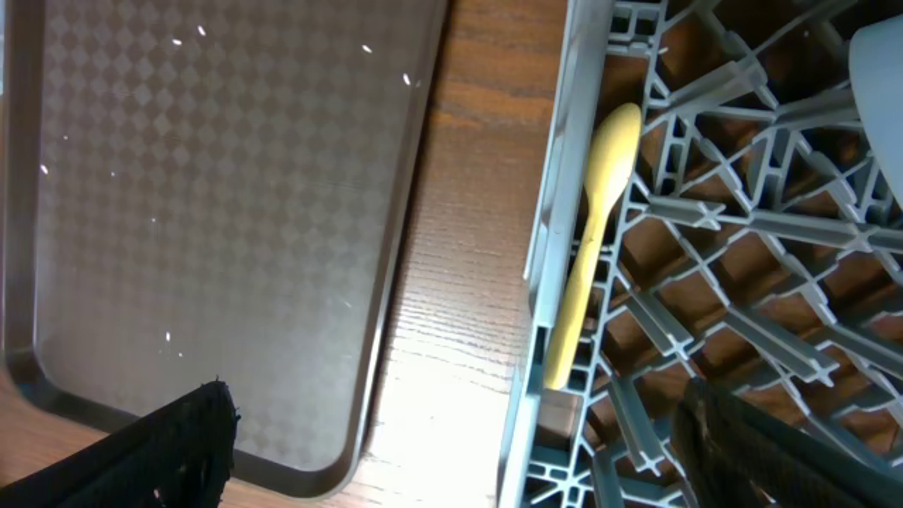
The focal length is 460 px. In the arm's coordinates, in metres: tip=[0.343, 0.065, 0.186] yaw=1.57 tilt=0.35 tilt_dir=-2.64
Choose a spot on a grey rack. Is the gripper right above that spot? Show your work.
Grey rack: at (816, 240)
Going straight down, the gripper lands at: (504, 270)
Gap right in the image: about 0.157 m
Gap up in the image: about 0.024 m
Image right, in the arm's axes = (cos(yaw), sin(yaw)) = (cos(1.57), sin(1.57)) = (0.001, 1.000)
Image up, in the arm's axes = (-sin(yaw), cos(yaw)) = (-1.000, 0.001)
Move = gap right * image right + gap up * image up = 0.157 * (0.001, 1.000) + 0.024 * (-1.000, 0.001) = (-0.024, 0.157) m
New position = tip + move = (0.343, 0.065) + (-0.024, 0.157) = (0.319, 0.222) m
Distance to move = sqrt((-0.024)^2 + 0.157^2) = 0.159 m
Lined up (within 0.02 m)? 0.159 >= 0.02, so no
